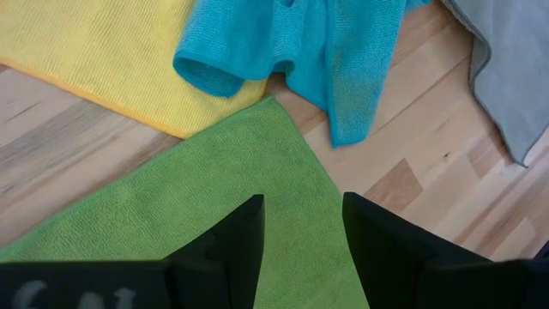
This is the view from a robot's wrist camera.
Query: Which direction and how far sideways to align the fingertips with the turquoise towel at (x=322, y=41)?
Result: Right 3.1 cm
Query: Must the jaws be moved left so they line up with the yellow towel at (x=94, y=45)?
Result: Yes
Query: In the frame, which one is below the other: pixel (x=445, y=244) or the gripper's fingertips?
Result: Pixel (x=445, y=244)
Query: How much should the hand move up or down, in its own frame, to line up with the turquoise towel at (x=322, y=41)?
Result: Up 6.9 cm
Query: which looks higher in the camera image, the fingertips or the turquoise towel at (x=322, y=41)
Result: The turquoise towel at (x=322, y=41)
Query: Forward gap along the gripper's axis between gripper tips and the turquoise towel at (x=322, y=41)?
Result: 17.6 cm
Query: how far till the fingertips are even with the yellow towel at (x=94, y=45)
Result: 13.8 cm
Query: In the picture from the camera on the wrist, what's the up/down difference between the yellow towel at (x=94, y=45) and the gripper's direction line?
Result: Up 6.4 cm
